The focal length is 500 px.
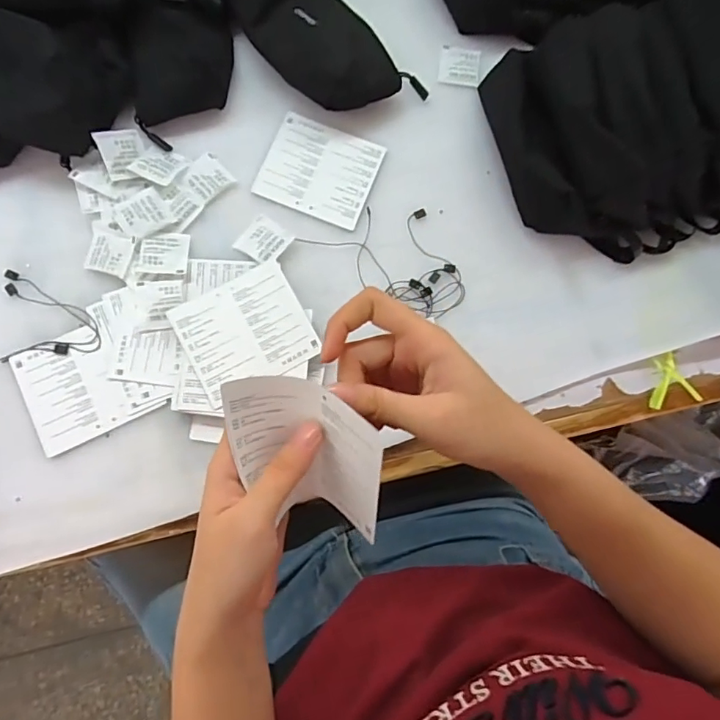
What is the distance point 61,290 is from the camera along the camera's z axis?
1.374ft

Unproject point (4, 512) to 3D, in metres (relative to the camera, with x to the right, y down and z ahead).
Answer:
(-0.275, 0.118, 0.380)

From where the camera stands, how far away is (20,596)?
1060mm

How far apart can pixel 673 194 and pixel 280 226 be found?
1.088 ft

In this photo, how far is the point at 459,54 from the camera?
1.604 feet

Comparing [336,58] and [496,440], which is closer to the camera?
[496,440]

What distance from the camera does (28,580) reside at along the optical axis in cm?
106.3

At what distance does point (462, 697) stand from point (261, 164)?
16.86 inches

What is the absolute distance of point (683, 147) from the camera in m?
0.394

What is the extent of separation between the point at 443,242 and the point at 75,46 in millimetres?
359

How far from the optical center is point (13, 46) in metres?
0.406

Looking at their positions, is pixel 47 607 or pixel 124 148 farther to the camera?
pixel 47 607

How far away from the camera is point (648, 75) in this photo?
0.410 metres

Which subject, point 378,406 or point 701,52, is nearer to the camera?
point 378,406

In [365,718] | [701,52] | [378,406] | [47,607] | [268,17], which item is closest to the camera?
[378,406]

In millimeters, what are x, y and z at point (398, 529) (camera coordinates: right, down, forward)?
(33, 148, 438)

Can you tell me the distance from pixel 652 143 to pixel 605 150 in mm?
33

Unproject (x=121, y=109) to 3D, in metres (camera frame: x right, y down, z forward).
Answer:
(-0.216, -0.226, 0.439)

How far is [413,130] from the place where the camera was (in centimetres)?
47.4

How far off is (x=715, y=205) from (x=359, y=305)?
0.383 meters

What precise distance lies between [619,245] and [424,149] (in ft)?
0.645

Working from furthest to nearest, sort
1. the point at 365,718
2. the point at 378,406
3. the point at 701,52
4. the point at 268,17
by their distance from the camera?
the point at 268,17
the point at 701,52
the point at 365,718
the point at 378,406

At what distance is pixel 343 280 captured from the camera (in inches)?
17.15
